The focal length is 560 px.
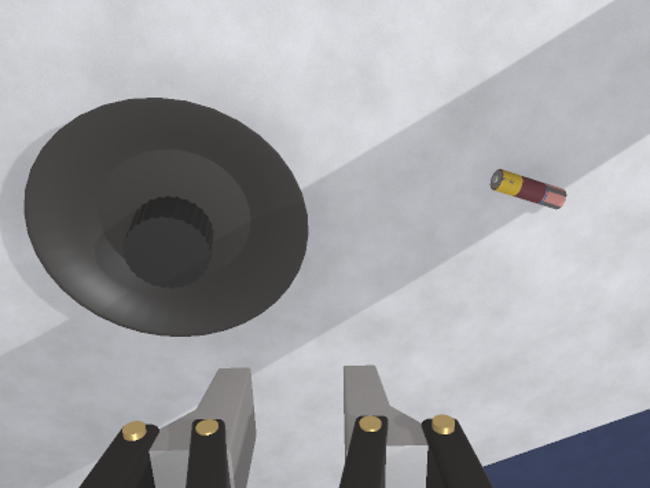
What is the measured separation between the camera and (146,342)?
41.7 cm

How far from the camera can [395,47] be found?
1.054 ft

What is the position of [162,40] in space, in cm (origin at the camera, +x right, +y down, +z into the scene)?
(-8.7, -10.9, 30.8)

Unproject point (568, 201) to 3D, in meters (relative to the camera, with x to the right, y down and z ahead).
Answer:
(0.169, -0.029, 0.386)

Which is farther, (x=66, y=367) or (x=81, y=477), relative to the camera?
(x=81, y=477)

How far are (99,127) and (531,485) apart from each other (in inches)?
73.08

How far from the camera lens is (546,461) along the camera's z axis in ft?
5.576

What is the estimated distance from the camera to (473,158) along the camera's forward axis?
36.2cm

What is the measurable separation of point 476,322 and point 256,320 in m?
0.172

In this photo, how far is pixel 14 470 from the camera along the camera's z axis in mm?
477

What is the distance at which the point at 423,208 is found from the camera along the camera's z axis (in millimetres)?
378

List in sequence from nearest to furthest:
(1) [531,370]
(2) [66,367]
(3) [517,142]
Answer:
(3) [517,142] → (2) [66,367] → (1) [531,370]

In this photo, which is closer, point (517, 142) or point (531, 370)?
point (517, 142)

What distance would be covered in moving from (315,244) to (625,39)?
0.740 feet

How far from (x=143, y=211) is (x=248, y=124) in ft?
0.271

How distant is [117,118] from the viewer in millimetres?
310

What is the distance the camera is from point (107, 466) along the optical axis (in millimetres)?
105
